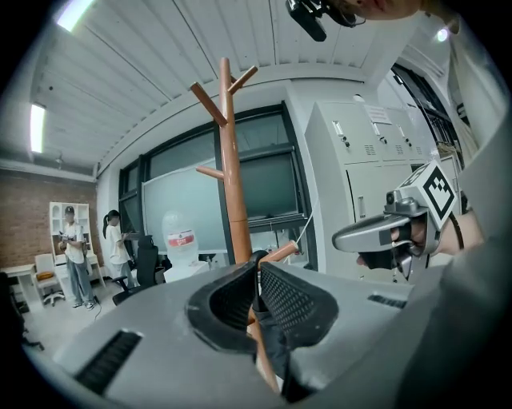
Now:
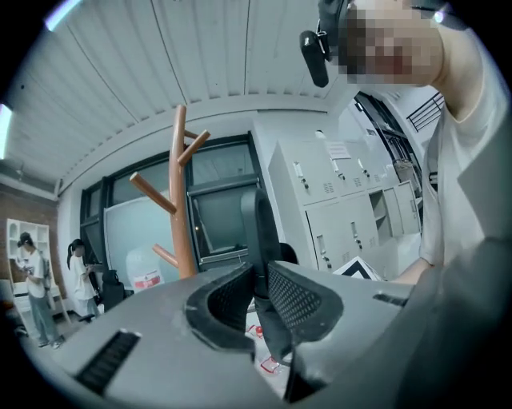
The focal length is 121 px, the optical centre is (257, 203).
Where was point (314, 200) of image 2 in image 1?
[355, 160]
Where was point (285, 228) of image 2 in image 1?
[320, 193]
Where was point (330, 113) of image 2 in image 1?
[367, 83]
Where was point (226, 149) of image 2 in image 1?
[259, 120]
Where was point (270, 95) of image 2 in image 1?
[303, 64]
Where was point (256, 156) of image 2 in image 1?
[291, 124]
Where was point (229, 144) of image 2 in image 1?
[262, 114]
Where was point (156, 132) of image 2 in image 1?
[189, 107]
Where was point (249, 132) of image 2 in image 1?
[282, 101]
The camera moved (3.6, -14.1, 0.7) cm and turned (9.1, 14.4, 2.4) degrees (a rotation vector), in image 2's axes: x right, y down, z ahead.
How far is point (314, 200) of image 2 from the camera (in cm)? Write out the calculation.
Match in image 1: (355, 160)
Lens distortion: too large to triangulate
Estimated depth ≈ 67.7 cm
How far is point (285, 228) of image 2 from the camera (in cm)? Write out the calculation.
Match in image 1: (320, 193)
Lens distortion: small
Without the rotation = (320, 193) rotated by (-9.1, -14.4, -2.4) degrees = (285, 211)
Shift in y = 211 − 228 = -17 px
Pixels from centre = 211 − 203 = 8 px
Depth = (focal length × move down − pixels from centre × move ahead) / shift = (121 × (-14.1) − 8 × 0.7) / (-17) = (-1706.1 − 5.6) / (-17) = -1711.7 / (-17) = 100.7 cm
